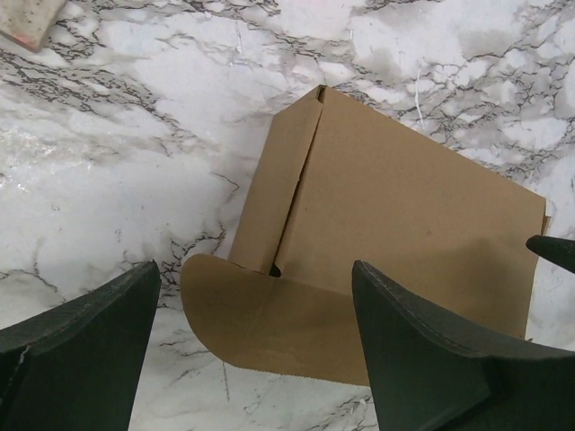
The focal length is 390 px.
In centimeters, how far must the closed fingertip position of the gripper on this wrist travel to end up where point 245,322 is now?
3.6

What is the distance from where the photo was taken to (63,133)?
0.183 metres

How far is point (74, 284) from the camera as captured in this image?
0.190 m

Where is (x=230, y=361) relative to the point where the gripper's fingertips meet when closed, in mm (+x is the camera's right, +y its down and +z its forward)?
(-13, 45, 25)

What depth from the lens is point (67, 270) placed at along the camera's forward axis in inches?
7.42

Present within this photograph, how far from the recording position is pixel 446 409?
0.071 meters

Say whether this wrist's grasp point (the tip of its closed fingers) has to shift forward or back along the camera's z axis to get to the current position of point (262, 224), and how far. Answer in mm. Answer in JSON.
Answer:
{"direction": "forward", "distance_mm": 39}

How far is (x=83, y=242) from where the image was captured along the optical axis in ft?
0.624

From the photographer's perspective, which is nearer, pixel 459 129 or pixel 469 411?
pixel 469 411

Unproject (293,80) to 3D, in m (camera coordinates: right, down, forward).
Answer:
(0.003, -0.079, 0.230)

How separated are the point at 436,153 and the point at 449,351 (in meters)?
0.157

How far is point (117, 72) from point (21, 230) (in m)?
0.090

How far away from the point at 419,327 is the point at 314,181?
0.102 meters

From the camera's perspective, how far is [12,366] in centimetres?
6.2

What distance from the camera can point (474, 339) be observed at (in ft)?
0.249

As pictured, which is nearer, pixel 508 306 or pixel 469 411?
pixel 469 411

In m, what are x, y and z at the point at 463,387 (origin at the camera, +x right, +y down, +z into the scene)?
(0.029, 0.029, 0.065)

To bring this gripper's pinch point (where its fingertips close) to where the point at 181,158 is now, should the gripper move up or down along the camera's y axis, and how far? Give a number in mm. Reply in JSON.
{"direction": "up", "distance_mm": 51}

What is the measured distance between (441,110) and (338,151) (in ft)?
0.441

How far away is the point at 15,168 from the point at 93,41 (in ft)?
0.234

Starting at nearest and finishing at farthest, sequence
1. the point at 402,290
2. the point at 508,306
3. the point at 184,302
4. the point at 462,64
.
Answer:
1. the point at 402,290
2. the point at 184,302
3. the point at 508,306
4. the point at 462,64

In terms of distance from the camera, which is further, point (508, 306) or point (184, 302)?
point (508, 306)

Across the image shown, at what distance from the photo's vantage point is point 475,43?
0.936ft

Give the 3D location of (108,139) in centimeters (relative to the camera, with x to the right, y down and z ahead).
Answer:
(-9.0, -3.8, 19.1)

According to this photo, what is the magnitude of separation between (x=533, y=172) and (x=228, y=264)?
27.7 cm

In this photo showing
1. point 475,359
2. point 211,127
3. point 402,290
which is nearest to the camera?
point 475,359

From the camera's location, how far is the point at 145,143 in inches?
7.84
